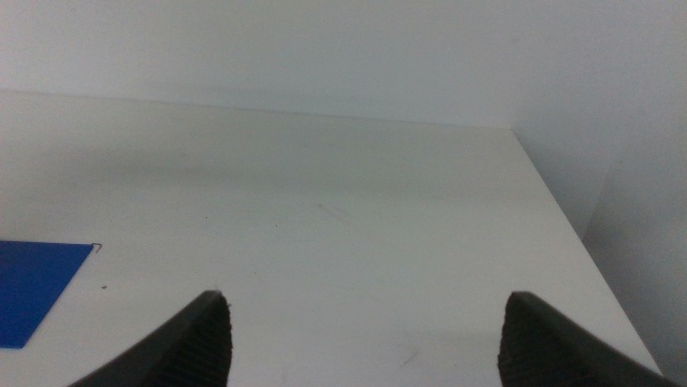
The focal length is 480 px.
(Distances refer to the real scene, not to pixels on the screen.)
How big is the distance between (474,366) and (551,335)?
0.231 meters

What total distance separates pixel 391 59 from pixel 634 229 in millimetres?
379

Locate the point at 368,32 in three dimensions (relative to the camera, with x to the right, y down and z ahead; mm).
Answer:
(31, -198, 605)

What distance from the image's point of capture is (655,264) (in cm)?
57.9

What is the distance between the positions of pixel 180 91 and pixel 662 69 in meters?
0.609

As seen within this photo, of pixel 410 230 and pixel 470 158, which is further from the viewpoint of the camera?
pixel 470 158

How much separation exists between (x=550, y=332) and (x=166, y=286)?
0.308 m

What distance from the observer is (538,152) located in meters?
0.687

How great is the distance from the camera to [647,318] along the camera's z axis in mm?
582

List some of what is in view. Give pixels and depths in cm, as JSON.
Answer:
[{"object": "mat", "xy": [32, 284], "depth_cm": 34.2}]

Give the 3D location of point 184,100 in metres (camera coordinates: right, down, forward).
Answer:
(-0.215, -0.124, 0.657)

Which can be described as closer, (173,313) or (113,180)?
(173,313)

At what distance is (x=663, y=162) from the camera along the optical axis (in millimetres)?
580

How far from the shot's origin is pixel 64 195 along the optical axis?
0.444m

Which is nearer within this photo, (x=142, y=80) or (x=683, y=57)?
(x=683, y=57)

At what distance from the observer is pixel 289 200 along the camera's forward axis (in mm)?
464

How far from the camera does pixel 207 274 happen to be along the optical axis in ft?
1.196

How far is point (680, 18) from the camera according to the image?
0.573 meters
